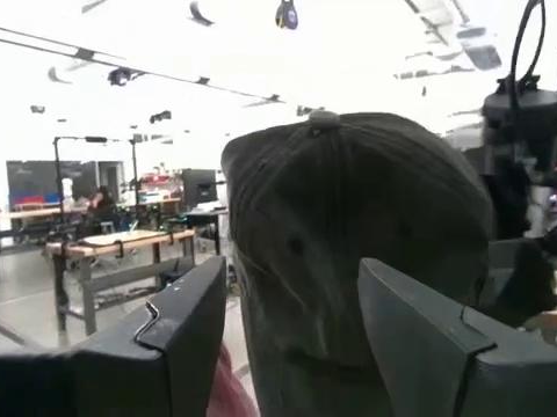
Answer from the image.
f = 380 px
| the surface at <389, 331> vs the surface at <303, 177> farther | surface at <303, 177> |
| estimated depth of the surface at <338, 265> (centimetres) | 16.3 |
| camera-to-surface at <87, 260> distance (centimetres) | 318.9 |
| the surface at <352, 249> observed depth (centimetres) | 16.5 |
